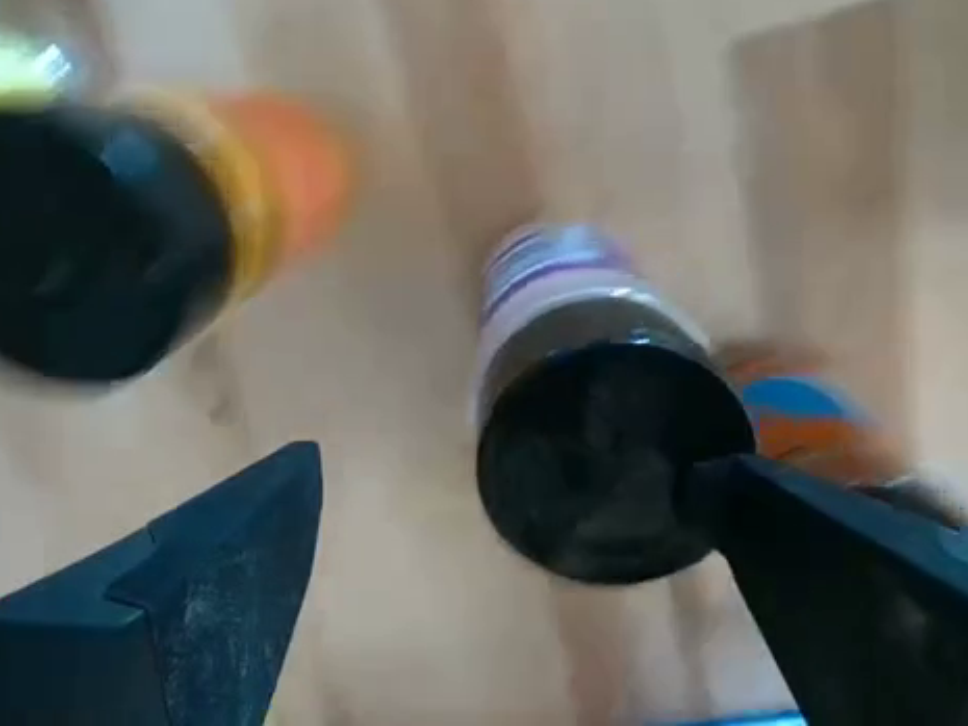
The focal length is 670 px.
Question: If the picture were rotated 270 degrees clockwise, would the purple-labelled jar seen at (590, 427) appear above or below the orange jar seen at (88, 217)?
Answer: above

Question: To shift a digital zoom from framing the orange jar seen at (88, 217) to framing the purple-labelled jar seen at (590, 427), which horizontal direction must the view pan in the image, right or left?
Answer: right

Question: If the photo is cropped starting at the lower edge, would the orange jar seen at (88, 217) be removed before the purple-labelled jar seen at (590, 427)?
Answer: no

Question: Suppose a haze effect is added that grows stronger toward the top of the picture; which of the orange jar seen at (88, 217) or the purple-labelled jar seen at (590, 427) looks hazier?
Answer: the orange jar

